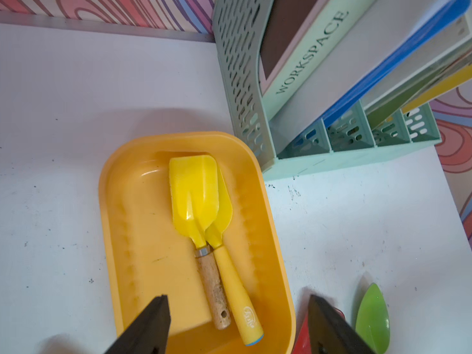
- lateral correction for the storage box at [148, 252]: 10 cm to the left
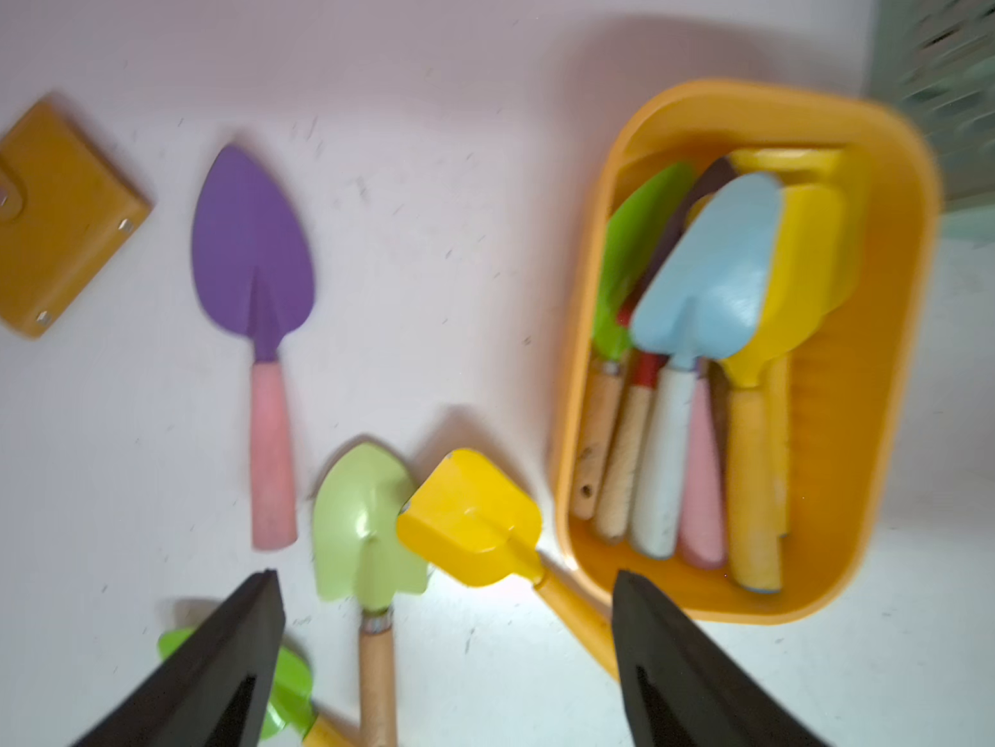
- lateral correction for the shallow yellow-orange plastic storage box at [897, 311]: 23 cm to the right
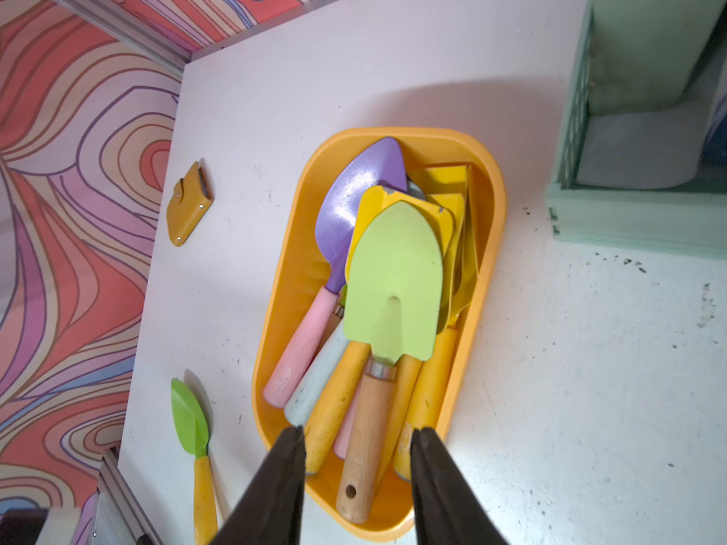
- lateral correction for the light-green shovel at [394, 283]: 2 cm to the right
